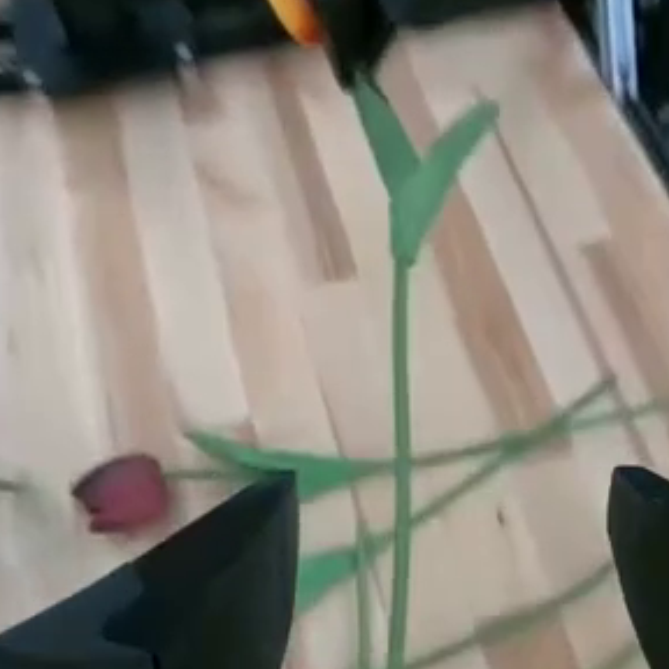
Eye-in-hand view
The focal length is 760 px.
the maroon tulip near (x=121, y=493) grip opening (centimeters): 4.3
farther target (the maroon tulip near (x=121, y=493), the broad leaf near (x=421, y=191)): maroon tulip
